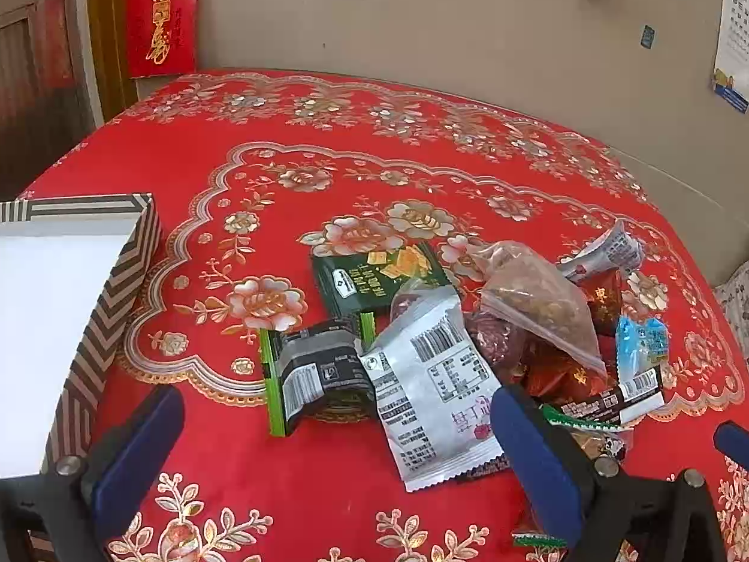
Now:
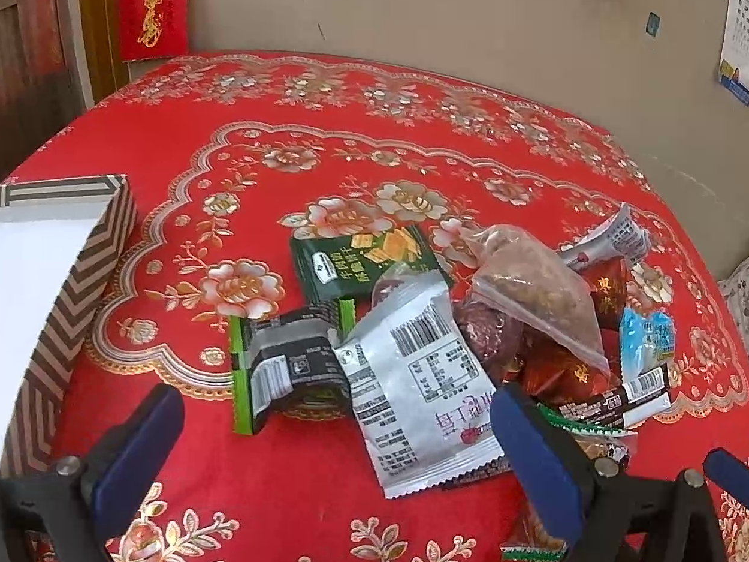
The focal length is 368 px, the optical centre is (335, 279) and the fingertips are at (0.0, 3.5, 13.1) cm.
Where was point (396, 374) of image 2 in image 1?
[416, 378]
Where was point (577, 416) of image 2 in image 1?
[577, 414]
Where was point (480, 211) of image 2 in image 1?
[484, 227]
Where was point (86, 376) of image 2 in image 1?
[119, 386]
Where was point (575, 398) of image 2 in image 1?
[575, 398]
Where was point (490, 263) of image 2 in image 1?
[495, 277]
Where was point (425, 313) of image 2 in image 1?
[440, 323]
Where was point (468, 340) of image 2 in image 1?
[478, 346]
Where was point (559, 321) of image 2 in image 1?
[560, 328]
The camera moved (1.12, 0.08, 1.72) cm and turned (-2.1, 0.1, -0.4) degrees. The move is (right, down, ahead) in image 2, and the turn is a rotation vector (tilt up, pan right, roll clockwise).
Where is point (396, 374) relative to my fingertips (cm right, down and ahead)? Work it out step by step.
Same point in image 1: (416, 378)
Lens distortion: too large to triangulate
Depth by eye ≈ 13.7 cm
Right of the camera ≈ 2.3 cm
Down from the camera ≈ 3.7 cm
Offset = (right, down, depth) − fingertips = (2.3, 3.7, 13.7) − (0.0, 3.5, 13.1) = (2.3, 0.2, 0.6) cm
Between the fingers? maybe
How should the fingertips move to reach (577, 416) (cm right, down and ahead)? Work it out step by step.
Same point in image 1: (577, 414)
Lens distortion: too large to triangulate
Depth by eye ≈ 13.9 cm
Right of the camera ≈ 11.5 cm
Down from the camera ≈ 6.5 cm
Offset = (right, down, depth) − fingertips = (11.5, 6.5, 13.9) − (0.0, 3.5, 13.1) = (11.5, 3.0, 0.8) cm
Between the fingers? no
